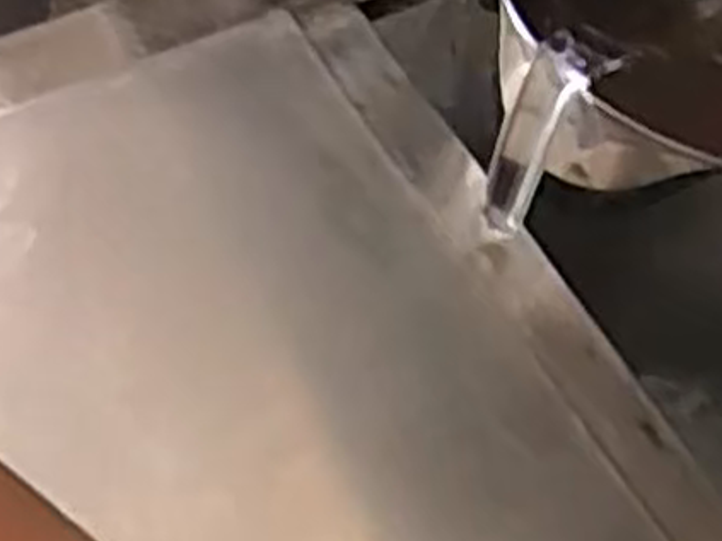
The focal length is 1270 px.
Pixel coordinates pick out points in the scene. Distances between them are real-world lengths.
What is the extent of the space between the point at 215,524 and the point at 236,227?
0.412 ft

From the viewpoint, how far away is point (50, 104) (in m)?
0.546

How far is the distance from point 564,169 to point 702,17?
9.3cm

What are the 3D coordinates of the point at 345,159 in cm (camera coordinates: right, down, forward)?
(-0.6, -4.7, 53.1)

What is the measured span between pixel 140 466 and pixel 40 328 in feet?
0.243

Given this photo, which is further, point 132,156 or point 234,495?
point 132,156

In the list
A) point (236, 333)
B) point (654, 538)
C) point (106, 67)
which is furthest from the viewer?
point (106, 67)

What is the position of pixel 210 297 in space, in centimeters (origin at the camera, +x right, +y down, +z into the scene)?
(-6.0, 1.0, 51.0)

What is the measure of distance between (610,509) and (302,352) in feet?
0.419

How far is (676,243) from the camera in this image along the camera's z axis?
52.0 cm

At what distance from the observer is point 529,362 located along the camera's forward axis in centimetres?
49.2

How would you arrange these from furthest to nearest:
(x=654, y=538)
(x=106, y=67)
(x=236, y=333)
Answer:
(x=106, y=67), (x=236, y=333), (x=654, y=538)

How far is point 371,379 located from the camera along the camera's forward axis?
1.602 feet

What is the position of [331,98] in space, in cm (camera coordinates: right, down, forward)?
(-1.3, -7.6, 55.3)

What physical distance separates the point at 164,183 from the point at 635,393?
207mm

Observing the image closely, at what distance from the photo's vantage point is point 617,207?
52.3cm

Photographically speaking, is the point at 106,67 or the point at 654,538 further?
the point at 106,67

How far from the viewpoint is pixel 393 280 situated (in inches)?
20.24

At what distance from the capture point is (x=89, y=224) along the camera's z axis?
0.519 metres

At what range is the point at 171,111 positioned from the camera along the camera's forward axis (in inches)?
21.48

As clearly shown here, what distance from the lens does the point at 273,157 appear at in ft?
1.755

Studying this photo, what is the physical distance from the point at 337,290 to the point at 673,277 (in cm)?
14.1

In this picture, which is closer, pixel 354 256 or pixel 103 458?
pixel 103 458
